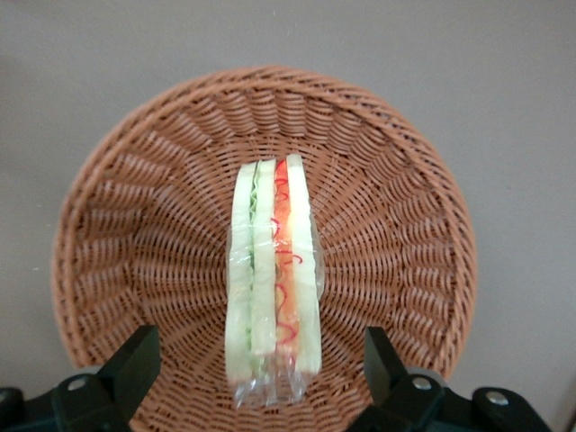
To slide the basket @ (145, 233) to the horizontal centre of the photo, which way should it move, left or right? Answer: right
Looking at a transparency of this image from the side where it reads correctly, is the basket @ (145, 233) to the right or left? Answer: left
